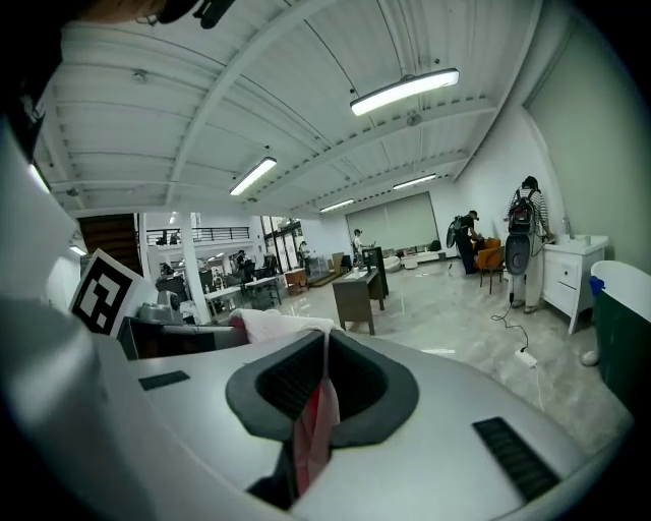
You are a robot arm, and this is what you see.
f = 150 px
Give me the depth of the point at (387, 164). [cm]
323.6 centimetres
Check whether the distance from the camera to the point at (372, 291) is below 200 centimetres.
no
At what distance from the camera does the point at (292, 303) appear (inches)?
153.2 inches
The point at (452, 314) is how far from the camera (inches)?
65.6 inches
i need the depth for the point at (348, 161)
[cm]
292.7 centimetres
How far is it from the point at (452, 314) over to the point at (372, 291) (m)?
1.295 metres
